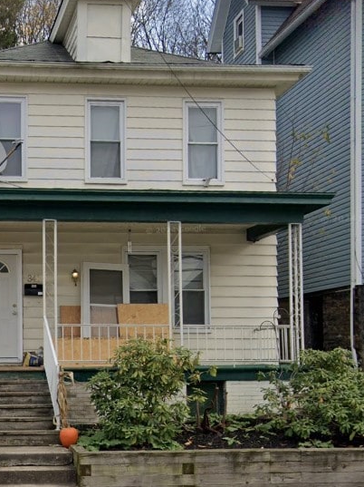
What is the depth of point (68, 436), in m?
11.21
